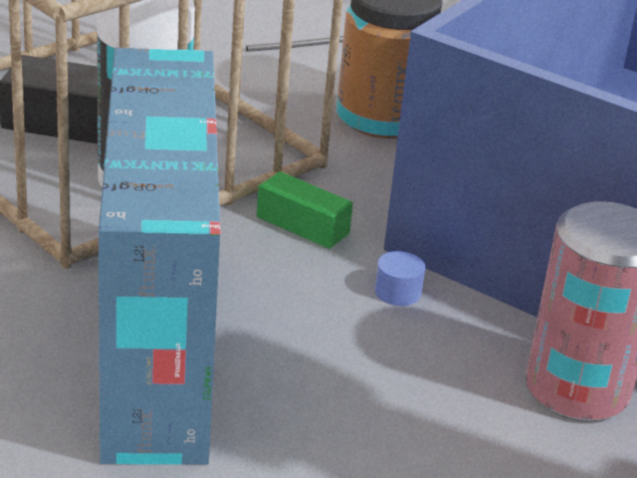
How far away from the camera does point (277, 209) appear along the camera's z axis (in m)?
1.01

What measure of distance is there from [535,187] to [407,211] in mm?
105

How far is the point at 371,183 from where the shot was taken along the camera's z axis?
1.08 meters

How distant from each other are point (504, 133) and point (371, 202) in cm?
17.6

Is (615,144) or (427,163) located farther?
(427,163)

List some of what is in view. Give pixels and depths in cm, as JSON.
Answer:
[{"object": "box", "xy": [158, 259], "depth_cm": 72.9}, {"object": "can", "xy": [588, 315], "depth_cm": 82.3}]

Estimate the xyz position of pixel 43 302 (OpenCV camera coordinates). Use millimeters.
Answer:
(-179, 41, 926)

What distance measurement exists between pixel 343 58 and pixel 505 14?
0.17m

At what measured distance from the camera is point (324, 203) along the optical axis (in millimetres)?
999

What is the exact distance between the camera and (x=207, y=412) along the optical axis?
789mm

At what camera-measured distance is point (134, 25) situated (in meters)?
0.96

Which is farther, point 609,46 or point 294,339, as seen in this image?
point 609,46

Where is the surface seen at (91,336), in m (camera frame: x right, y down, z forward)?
(-0.144, 0.061, 0.901)

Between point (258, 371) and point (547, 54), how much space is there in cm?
38.4

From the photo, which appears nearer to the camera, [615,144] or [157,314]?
[157,314]

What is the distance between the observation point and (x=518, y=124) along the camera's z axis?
899 millimetres

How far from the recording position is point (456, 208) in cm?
95.6

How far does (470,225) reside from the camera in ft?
3.13
